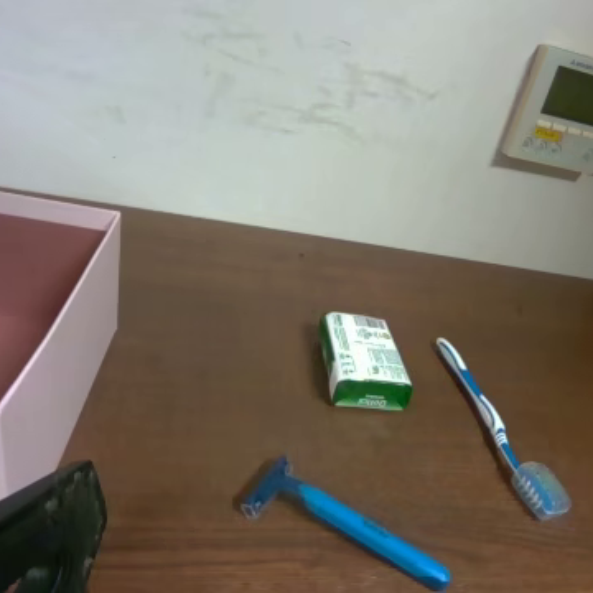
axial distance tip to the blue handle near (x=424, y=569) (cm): 12.0
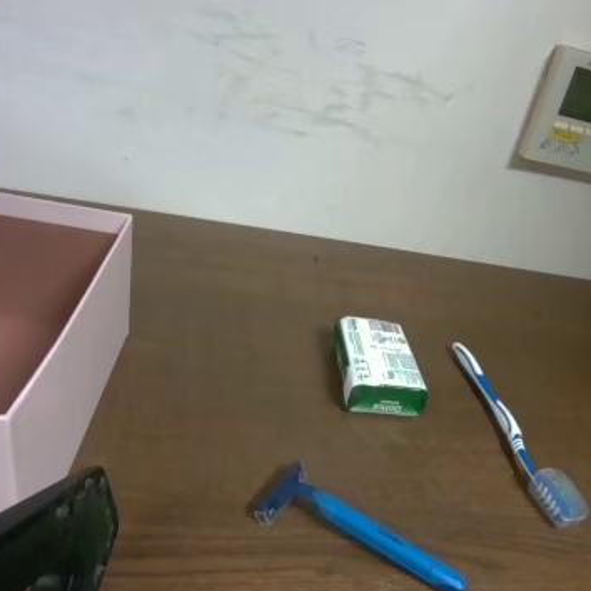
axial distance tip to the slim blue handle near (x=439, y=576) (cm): 12.0
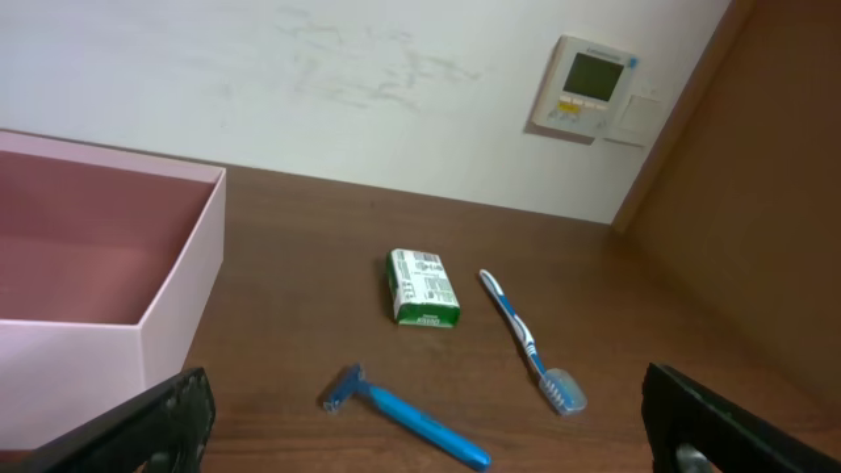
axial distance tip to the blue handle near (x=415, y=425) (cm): 13.3
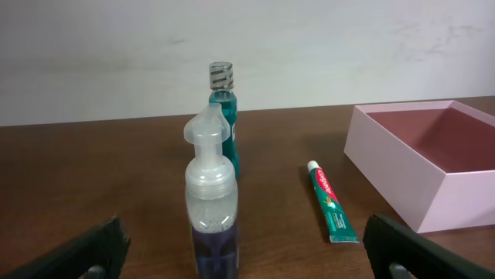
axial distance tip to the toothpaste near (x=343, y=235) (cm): 14.3
